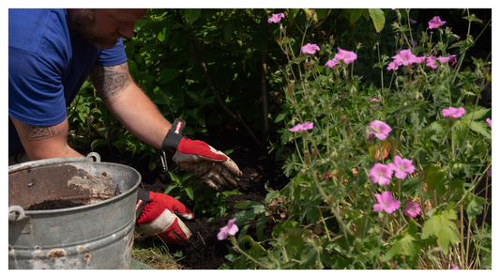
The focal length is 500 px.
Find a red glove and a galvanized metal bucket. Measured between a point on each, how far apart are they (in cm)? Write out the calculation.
Red glove: at (201, 160), depth ≈ 132.5 cm
Galvanized metal bucket: at (74, 224), depth ≈ 95.8 cm
Offset across the image ≈ 23.3 cm
Depth offset = 132.5 - 95.8 = 36.7 cm
Distance = √(offset across the image² + depth offset²) = √(23.3² + 36.7²) = 43.5 cm
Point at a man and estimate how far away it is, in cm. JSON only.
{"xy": [61, 78], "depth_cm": 124.4}
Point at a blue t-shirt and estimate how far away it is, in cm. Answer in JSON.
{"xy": [48, 67], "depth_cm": 115.3}
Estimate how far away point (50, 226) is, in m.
0.947
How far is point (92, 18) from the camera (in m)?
1.194
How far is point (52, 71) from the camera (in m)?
1.164
